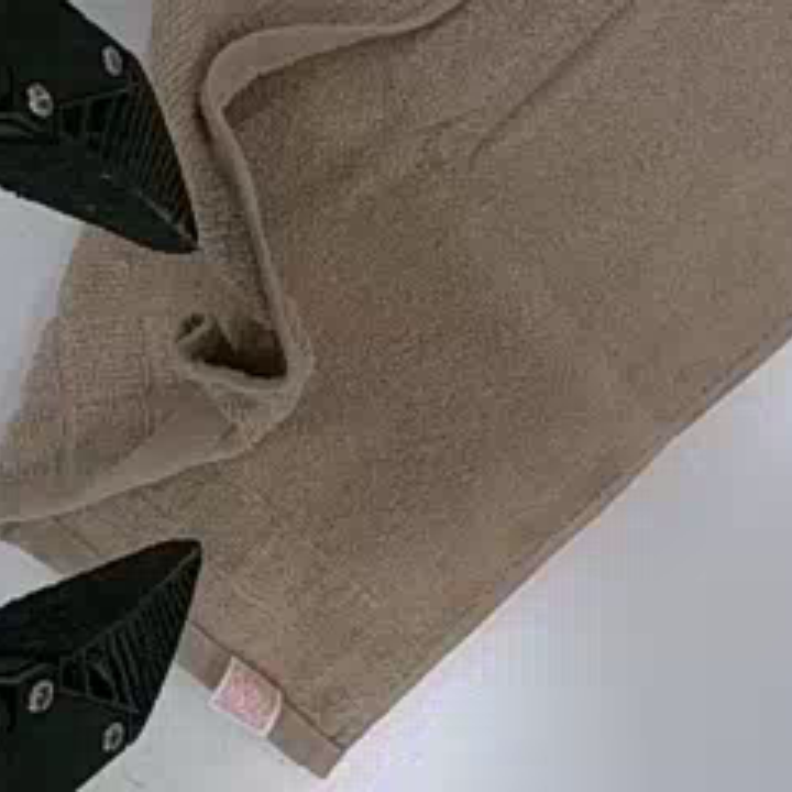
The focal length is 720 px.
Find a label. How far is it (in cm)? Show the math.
Location: (249, 701)
Endpoints: (222, 681), (279, 715)
Size in the image = sqrt((279 - 222)^2 + (715 - 681)^2) = 66 px
Real size ≈ 2.8 cm
Distance = focal length * real size / size in the image = 720 * 2.8 / 66 = 30.5 cm
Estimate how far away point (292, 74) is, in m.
0.254
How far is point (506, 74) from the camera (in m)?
0.274
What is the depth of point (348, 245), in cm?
27.1
